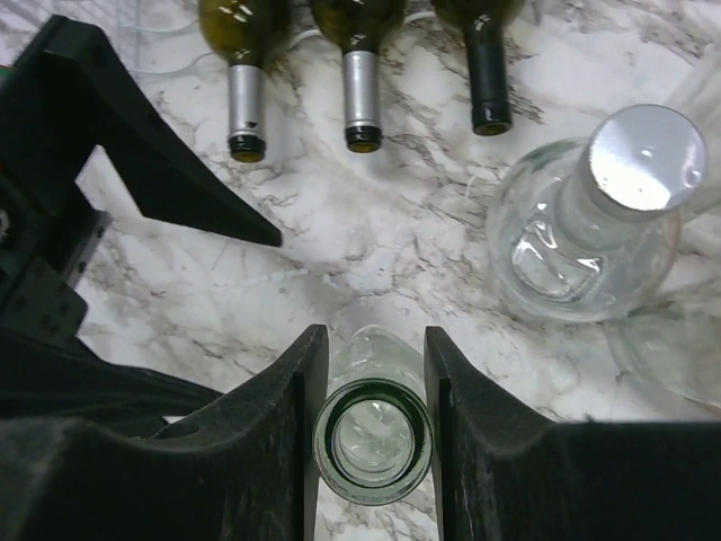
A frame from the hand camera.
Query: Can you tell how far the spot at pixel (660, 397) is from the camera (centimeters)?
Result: 32.8 centimeters from the camera.
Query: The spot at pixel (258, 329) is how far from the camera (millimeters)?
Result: About 410 millimeters from the camera.
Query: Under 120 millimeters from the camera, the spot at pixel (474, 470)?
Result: Yes
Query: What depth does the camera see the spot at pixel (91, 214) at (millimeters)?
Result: 241 millimeters, roughly.
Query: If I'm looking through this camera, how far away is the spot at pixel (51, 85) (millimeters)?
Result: That's 187 millimeters.
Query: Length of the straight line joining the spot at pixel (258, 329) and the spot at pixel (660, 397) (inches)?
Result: Straight line: 12.2 inches.
